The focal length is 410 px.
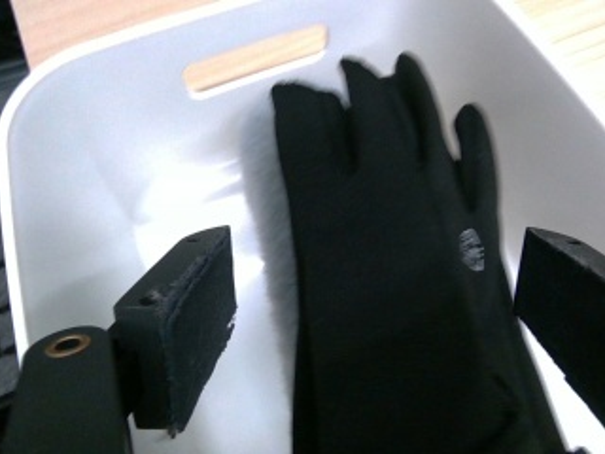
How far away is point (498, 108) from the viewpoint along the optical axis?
0.189 m

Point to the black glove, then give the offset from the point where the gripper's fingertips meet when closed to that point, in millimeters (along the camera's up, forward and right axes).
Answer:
(384, 275), offset (-15, 66, 16)

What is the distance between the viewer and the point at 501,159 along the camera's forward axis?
0.199 metres

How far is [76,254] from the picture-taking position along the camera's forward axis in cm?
17.2

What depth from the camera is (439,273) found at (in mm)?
174

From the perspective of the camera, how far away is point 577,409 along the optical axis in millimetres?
190

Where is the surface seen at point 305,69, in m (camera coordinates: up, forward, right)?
(0.079, 0.206, 0.002)

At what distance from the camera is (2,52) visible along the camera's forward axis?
3.576 ft

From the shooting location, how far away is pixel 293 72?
204 millimetres

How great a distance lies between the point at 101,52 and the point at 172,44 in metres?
0.026

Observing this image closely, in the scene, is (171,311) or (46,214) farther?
(46,214)

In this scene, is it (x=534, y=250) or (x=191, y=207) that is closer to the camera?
(x=534, y=250)

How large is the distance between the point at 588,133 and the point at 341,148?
0.363ft

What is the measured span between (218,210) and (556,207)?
0.174 meters

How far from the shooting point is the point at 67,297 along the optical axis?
15.8 cm

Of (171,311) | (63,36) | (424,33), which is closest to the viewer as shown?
(171,311)

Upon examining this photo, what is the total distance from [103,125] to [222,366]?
123 mm

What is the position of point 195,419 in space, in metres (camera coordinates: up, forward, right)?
(-0.091, 0.199, -0.050)

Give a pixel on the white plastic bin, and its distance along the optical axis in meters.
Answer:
[72, 159], 0.174 meters
